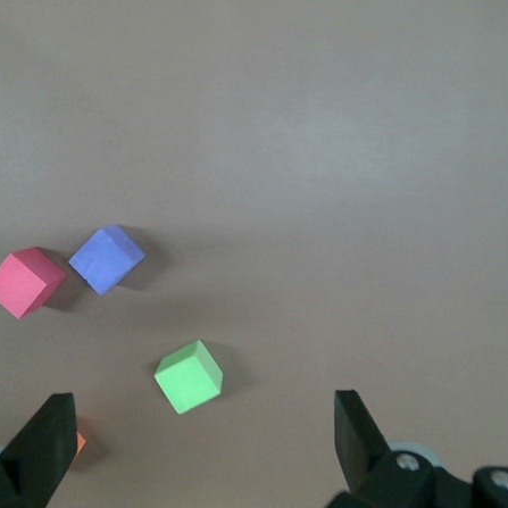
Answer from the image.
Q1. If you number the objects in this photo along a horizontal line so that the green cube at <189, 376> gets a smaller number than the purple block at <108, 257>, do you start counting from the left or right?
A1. Right.

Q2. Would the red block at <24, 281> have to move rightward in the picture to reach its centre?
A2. Yes.

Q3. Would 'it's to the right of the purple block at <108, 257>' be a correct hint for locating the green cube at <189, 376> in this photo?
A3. Yes.

